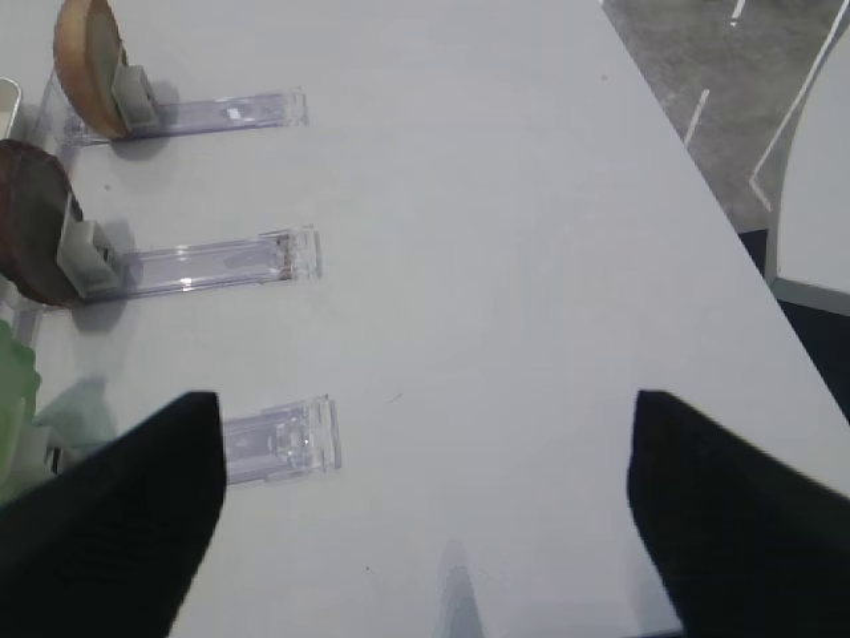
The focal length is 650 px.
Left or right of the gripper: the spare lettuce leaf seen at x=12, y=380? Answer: Looks like left.
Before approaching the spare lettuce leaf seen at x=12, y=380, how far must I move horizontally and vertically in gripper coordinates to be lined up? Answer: Shift 18.9 cm to the left and 7.7 cm down.
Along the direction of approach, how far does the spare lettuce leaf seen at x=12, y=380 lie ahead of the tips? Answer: It's 16.1 cm.
